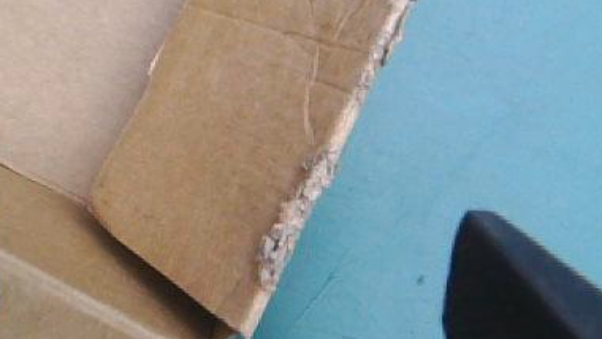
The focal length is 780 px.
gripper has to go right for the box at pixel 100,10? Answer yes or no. no
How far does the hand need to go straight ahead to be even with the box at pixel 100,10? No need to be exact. 9 inches
